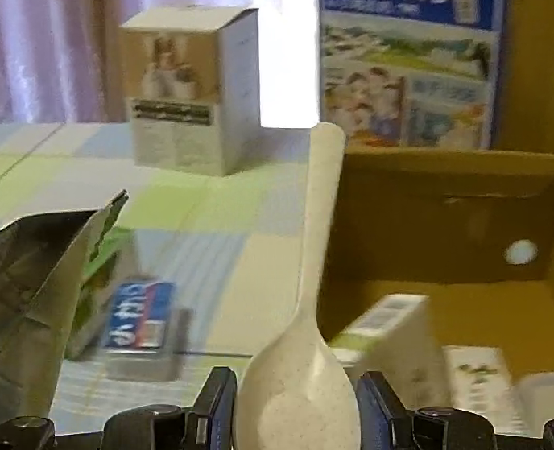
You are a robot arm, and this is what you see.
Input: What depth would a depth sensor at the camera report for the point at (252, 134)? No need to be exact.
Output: Approximately 789 millimeters
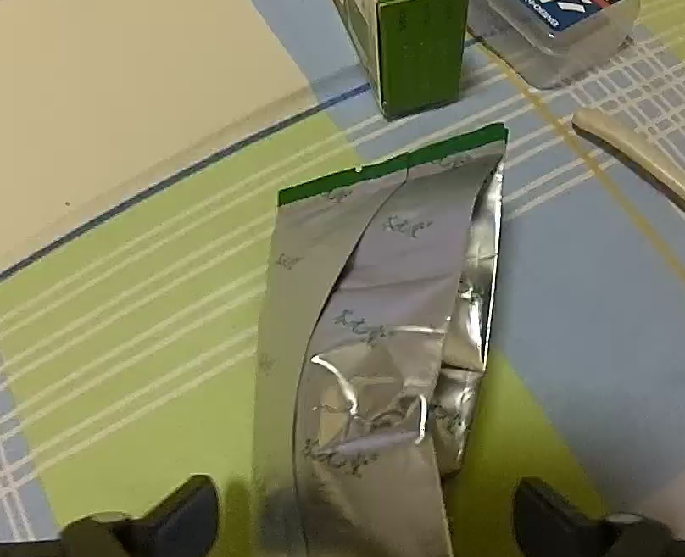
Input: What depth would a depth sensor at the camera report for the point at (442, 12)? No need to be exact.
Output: Approximately 186 millimeters
